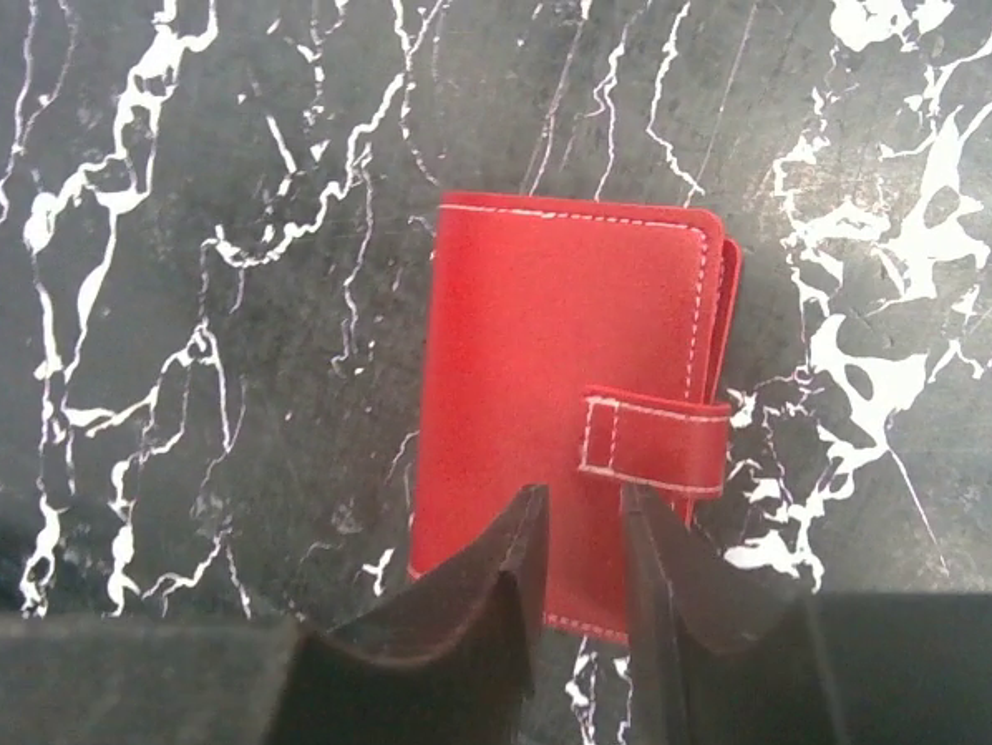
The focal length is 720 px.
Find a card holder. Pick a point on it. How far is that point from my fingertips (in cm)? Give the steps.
Where the fingertips would meet: at (584, 498), depth ≈ 14.9 cm
Card holder: at (563, 340), depth ≈ 16.8 cm
Forward = object depth - fingertip depth = 16.8 - 14.9 = 1.9 cm
Right of the fingertips ≈ -0.5 cm
Down from the fingertips ≈ -3.4 cm
Straight-line distance = sqrt(forward^2 + right^2 + down^2) = sqrt(1.9^2 + (-0.5)^2 + (-3.4)^2) = 3.9 cm
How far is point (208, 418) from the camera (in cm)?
22.6
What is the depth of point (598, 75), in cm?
17.7
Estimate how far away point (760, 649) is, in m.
0.04
